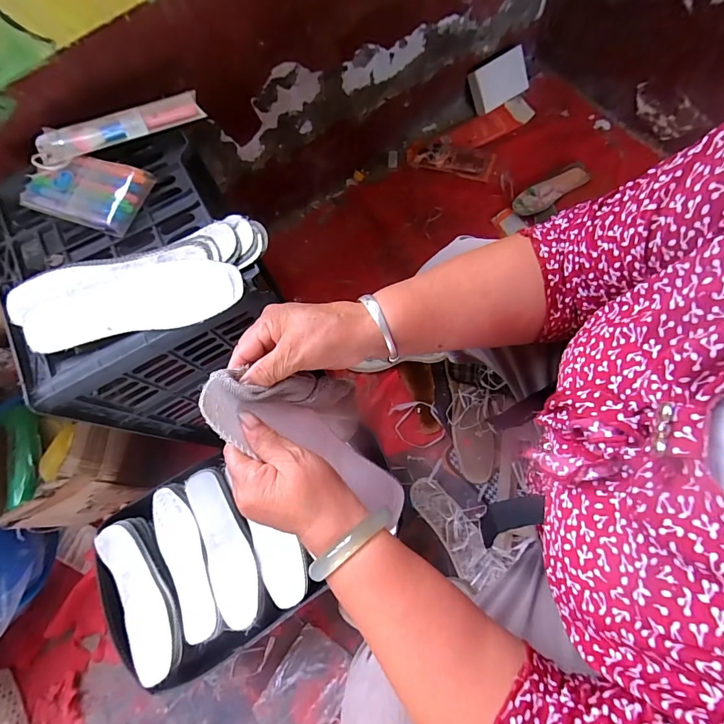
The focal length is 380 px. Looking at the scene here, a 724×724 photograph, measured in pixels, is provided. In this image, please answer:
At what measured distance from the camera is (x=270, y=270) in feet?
3.031

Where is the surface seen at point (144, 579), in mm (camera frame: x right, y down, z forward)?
(-343, 344, 608)

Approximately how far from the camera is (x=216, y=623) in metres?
0.563

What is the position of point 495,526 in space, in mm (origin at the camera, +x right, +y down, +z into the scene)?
(124, 153, 356)

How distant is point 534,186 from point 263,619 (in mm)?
1077

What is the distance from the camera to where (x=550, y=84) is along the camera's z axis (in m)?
1.078

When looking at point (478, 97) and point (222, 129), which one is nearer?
point (222, 129)

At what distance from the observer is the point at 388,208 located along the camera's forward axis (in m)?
1.002

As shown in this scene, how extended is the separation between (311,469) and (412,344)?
130 millimetres

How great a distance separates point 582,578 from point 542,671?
82 millimetres

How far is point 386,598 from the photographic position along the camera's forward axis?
0.855 feet

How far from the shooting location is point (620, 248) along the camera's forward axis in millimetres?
274

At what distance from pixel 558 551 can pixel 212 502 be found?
0.515 m

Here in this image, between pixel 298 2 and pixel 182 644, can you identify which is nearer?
pixel 182 644

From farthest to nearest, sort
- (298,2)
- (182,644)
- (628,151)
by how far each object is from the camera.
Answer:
(628,151)
(298,2)
(182,644)

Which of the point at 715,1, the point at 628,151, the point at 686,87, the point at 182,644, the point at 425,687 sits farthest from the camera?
the point at 628,151

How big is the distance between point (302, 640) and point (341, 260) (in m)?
0.812

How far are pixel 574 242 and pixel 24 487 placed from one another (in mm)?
871

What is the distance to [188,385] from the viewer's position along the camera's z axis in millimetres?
534

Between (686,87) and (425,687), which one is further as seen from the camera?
(686,87)

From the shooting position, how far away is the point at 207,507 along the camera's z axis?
0.609 meters

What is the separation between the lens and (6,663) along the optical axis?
75.1cm

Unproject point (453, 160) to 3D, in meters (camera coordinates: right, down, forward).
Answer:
(0.241, -0.530, 1.008)
